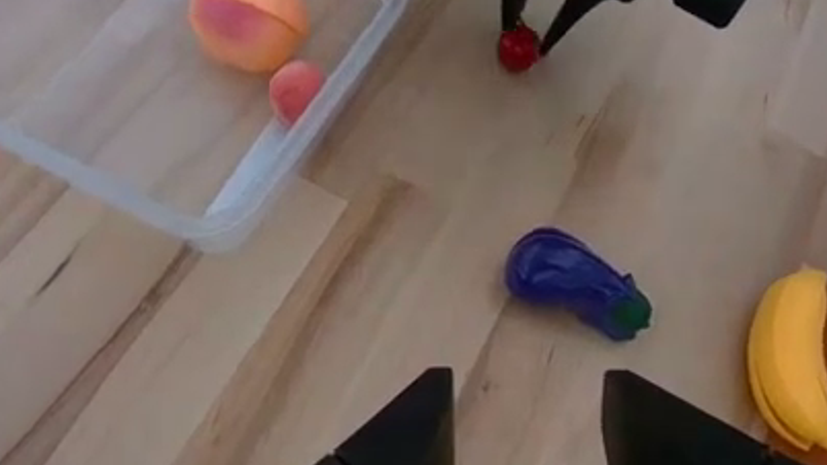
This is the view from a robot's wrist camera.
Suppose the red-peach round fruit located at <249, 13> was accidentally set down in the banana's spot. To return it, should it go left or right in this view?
left

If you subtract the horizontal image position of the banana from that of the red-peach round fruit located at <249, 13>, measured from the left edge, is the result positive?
no

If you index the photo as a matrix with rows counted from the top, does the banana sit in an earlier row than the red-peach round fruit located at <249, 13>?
no

